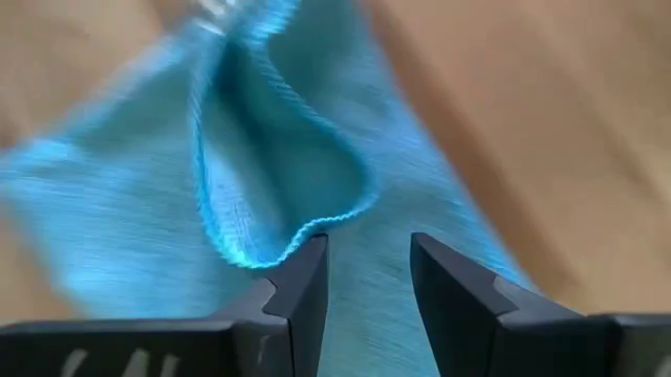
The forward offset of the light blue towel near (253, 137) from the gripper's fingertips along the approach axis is 4 cm.
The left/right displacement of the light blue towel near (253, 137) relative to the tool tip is 5 cm to the left.
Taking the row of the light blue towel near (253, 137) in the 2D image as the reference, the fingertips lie below it.
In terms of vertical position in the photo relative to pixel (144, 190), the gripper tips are further down.
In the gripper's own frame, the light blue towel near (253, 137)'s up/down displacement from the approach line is 3 cm up.
